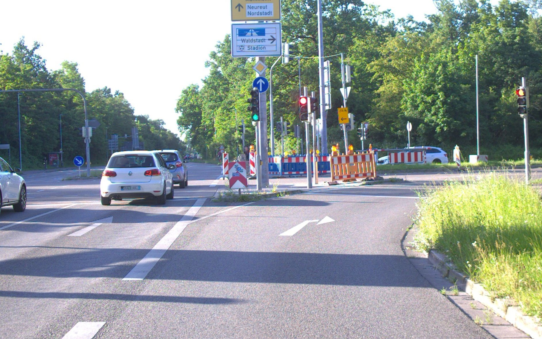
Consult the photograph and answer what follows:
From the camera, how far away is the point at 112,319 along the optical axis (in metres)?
9.04

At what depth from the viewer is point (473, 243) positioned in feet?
40.1

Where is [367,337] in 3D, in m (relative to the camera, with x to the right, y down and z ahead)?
(0.79, 1.37, 8.09)

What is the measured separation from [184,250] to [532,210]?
543 cm

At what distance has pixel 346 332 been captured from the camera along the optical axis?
8388 mm

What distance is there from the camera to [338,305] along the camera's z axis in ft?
32.1

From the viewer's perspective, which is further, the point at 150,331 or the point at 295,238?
the point at 295,238

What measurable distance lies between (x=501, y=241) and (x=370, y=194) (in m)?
18.8

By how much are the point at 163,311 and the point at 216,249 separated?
5751 mm

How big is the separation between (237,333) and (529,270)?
346 cm

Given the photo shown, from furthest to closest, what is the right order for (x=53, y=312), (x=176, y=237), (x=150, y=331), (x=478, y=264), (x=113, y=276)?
(x=176, y=237) → (x=113, y=276) → (x=478, y=264) → (x=53, y=312) → (x=150, y=331)

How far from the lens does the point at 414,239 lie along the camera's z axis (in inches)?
669

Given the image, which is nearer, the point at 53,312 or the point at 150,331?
the point at 150,331

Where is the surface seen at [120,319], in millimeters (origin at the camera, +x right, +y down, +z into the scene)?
(-1391, 1376, 9129)

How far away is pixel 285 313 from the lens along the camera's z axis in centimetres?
935

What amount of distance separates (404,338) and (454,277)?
3988mm

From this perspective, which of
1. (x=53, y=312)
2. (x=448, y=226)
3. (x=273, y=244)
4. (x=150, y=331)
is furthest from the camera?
(x=273, y=244)

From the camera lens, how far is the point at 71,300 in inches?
406

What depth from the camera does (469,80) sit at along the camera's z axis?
7944 cm

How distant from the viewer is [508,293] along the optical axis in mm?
9448

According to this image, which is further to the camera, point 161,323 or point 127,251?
point 127,251

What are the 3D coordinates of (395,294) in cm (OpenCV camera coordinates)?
(132, 132, 1048)

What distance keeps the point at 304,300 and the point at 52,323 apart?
2.64 meters
